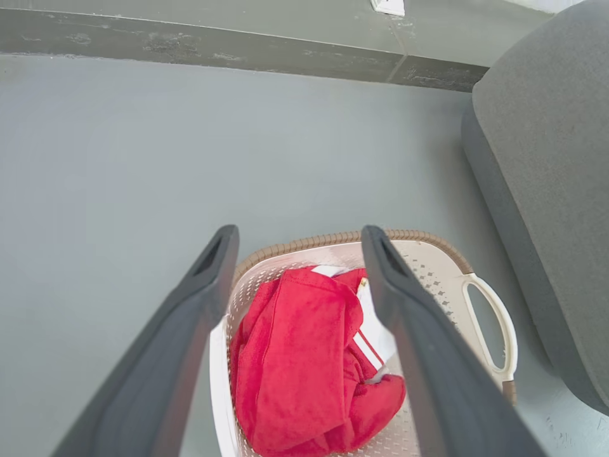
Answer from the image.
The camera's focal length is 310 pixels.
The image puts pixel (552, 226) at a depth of 416 millimetres.
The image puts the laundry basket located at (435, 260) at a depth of 365 millimetres.
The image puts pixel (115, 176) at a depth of 415 millimetres.
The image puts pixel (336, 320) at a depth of 334 millimetres.
